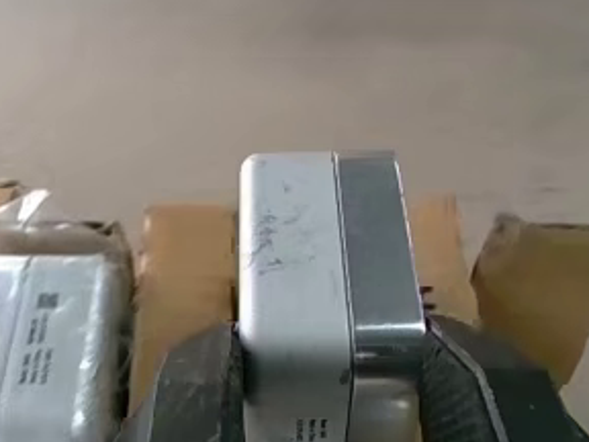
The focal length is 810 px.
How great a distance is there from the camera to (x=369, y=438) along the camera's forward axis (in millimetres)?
107

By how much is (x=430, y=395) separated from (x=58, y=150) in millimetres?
145

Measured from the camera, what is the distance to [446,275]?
14.0 centimetres

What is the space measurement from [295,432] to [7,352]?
0.049 m

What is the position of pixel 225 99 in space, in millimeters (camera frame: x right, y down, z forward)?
(-20, -34, 231)

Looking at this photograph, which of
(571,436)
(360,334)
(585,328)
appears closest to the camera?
(571,436)

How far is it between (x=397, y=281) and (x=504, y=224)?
0.174ft

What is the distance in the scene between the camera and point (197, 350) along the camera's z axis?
0.300 ft

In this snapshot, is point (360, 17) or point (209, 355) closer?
point (209, 355)

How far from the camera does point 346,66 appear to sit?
24.6 cm

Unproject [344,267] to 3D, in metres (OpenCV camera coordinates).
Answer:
(0.006, 0.006, 0.100)

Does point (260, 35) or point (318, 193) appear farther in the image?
point (260, 35)

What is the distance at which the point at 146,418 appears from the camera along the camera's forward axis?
2.99 inches

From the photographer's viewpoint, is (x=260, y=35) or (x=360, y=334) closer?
(x=360, y=334)

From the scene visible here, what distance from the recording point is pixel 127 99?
22.7 cm

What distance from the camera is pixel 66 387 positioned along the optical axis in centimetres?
12.0

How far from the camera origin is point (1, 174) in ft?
0.656

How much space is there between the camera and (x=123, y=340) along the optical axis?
0.135 meters

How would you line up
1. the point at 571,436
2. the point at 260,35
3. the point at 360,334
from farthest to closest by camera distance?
the point at 260,35 > the point at 360,334 > the point at 571,436

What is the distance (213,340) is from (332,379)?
0.015 metres

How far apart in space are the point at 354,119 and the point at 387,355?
0.468 feet

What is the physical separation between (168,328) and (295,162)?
43 millimetres

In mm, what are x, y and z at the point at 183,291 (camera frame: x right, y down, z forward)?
(-20, 13, 146)
